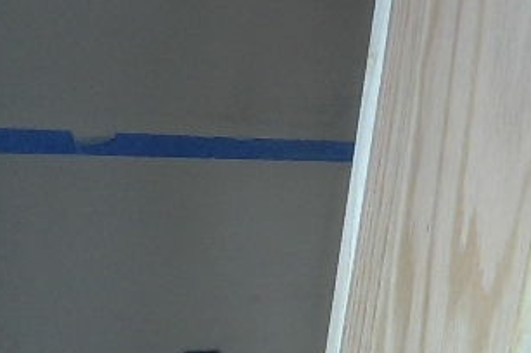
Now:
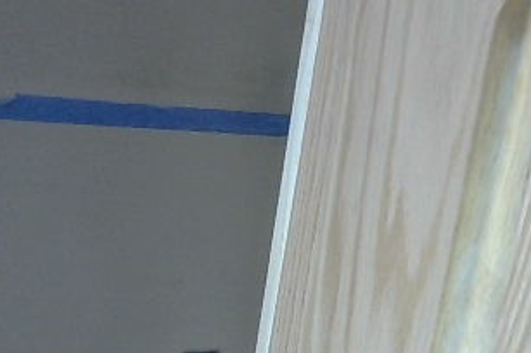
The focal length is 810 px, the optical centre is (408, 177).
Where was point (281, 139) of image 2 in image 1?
[347, 164]
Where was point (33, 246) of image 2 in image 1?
[129, 269]
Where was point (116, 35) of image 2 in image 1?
[202, 75]
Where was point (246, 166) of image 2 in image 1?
[315, 191]
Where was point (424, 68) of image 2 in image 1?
[493, 103]
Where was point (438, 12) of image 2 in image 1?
[506, 54]
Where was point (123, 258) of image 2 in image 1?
[208, 278]
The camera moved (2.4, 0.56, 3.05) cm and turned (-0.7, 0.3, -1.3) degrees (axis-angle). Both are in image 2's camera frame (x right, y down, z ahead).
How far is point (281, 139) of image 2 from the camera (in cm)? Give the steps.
In image 1: (347, 164)
Lens distortion: small
Corrected for the turn = (347, 164) rotated by (0.7, -0.3, 1.3) degrees = (343, 153)
Parallax in x = 343 - 281 = 62 px
Pixels from centre = 343 - 408 = -65 px
Depth = (focal length * move right - pixels from centre * move ahead) / parallax = (810 * 2.4 - (-65) * 3.05) / 62 = (1944 - (-198.25)) / 62 = 2142.25 / 62 = 34.6 cm
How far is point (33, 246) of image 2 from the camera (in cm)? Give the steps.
In image 1: (129, 269)
Lens distortion: small
Corrected for the turn = (129, 269) rotated by (0.7, -0.3, 1.3) degrees = (123, 253)
Parallax in x = 123 - 33 = 90 px
Pixels from centre = 123 - 408 = -285 px
Depth = (focal length * move right - pixels from centre * move ahead) / parallax = (810 * 2.4 - (-285) * 3.05) / 90 = (1944 - (-869.25)) / 90 = 2813.25 / 90 = 31.3 cm
